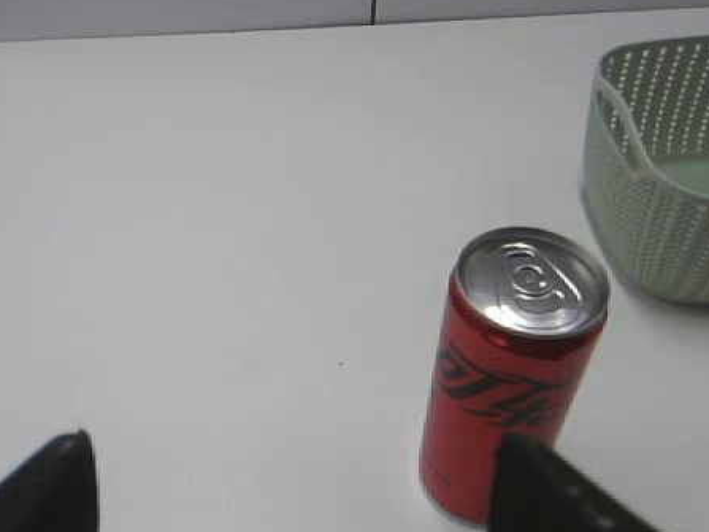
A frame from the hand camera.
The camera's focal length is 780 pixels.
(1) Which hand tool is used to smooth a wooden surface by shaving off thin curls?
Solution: a hand plane
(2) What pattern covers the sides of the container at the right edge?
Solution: rows of small holes
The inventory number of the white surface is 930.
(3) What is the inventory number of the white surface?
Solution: 930
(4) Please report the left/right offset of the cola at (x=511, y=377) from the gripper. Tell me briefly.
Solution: For the cola at (x=511, y=377): 0.080 m right.
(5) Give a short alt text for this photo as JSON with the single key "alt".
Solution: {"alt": "A red drink can with black lettering on a white surface, near a pale green basket"}
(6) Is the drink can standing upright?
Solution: yes, it is
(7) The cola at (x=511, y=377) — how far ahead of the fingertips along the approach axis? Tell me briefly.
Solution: 0.148 m in the pointing direction.
